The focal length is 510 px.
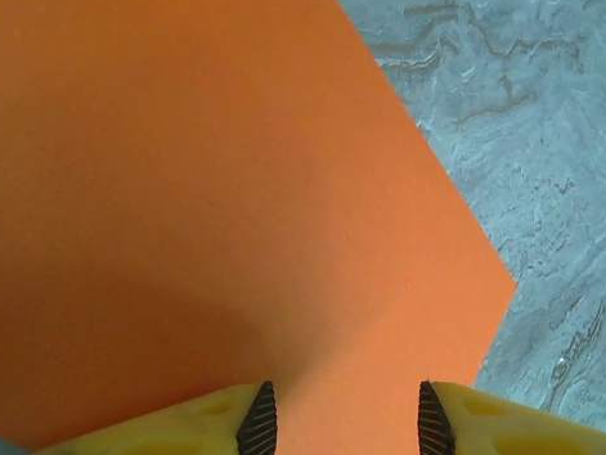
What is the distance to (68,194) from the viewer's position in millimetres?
74

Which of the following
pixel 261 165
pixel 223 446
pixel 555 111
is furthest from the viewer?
pixel 555 111

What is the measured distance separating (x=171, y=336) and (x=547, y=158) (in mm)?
140

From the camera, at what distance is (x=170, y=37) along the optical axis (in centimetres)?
8.1

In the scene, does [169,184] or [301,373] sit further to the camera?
[301,373]

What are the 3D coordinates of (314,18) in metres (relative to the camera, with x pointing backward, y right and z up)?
(-0.100, 0.002, 0.042)

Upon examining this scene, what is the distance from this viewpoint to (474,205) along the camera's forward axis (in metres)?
0.141

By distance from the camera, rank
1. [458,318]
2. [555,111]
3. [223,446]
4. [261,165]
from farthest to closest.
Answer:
[555,111]
[458,318]
[261,165]
[223,446]

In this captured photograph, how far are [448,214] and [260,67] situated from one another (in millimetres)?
67

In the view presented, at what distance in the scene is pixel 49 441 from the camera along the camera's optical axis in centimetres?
7.6

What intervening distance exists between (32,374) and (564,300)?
0.575ft

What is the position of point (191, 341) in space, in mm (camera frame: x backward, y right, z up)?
(-88, -19, -19)

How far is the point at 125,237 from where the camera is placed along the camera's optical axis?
80 millimetres

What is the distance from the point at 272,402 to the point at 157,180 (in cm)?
4.3

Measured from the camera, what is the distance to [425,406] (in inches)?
3.37

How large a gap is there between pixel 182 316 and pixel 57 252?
2.2 centimetres

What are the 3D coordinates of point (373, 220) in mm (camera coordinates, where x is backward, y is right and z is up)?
(-114, 16, 2)

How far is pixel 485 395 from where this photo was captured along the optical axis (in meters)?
0.079

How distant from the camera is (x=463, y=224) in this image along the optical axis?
138 mm

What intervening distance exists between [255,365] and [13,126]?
0.057 metres

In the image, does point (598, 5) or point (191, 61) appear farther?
point (598, 5)

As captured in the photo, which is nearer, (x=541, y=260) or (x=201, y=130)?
(x=201, y=130)

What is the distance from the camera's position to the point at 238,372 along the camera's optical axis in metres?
0.095
